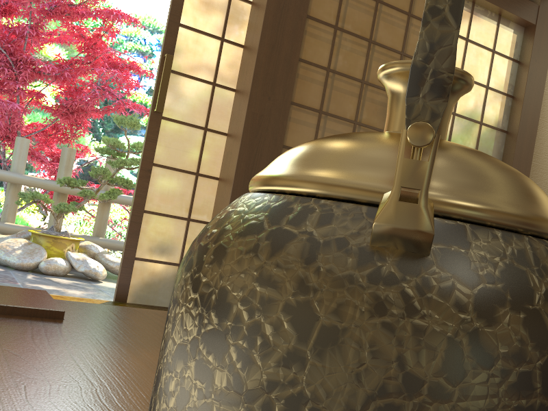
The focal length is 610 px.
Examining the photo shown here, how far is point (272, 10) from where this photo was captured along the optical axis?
3235 millimetres

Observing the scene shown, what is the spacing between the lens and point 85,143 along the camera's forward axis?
29.6 feet

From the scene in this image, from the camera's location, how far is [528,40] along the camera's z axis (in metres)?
4.28

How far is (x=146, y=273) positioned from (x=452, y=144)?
307cm

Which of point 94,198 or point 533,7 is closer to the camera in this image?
point 533,7

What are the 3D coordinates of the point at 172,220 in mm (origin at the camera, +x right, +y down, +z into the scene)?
(-544, 82, 3229)

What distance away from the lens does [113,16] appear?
5.76m

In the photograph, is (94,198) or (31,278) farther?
(94,198)

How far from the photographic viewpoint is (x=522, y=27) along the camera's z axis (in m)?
4.31

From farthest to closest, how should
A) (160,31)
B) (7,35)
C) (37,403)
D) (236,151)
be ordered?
(160,31) → (7,35) → (236,151) → (37,403)

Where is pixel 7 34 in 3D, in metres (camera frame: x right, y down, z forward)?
(-2.50, -1.60, 5.64)

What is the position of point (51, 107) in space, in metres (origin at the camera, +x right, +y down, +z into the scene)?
(-2.18, -0.96, 5.90)

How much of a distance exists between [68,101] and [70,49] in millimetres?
3460

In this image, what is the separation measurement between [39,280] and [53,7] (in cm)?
296

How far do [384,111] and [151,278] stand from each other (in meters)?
1.73

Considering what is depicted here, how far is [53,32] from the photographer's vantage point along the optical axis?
6576 mm

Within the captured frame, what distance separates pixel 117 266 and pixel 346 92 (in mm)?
2328

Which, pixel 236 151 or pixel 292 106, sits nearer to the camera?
pixel 236 151

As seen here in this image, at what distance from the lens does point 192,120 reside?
326 centimetres

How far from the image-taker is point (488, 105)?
4.19 metres

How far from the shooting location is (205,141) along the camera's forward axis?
10.8 ft

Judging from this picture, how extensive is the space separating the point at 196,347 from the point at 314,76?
340cm

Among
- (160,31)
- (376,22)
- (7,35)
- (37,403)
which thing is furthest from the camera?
(160,31)
